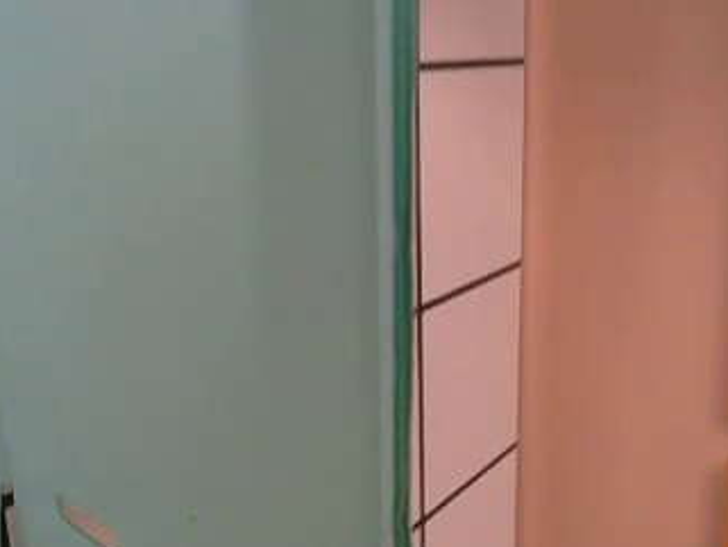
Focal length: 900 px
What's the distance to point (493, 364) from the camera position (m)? 0.444 m.
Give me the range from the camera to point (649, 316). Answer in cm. 46.4 cm.
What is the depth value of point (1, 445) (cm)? 18.9 cm.
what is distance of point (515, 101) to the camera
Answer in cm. 43.1 cm.
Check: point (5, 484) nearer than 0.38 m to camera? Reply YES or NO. YES.
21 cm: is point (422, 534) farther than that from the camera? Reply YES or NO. YES.
